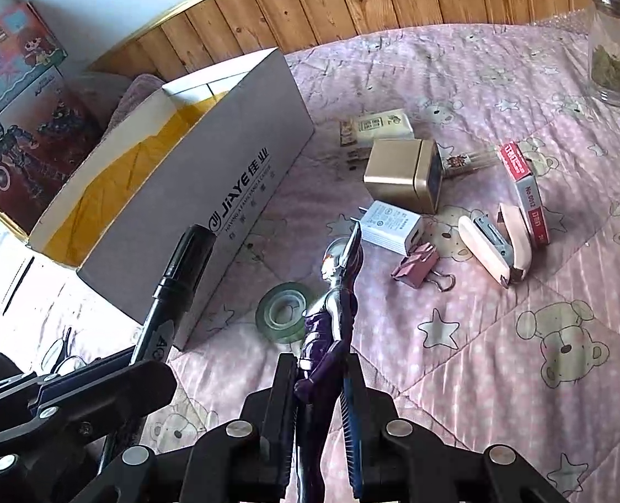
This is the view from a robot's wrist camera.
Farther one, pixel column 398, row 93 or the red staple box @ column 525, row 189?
pixel column 398, row 93
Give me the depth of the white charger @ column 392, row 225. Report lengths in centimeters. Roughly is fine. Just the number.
25
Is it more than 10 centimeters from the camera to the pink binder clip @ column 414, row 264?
Yes.
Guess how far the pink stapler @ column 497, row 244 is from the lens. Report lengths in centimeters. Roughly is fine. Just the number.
21
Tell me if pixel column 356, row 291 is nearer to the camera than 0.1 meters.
No.
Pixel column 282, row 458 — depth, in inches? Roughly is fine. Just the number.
3
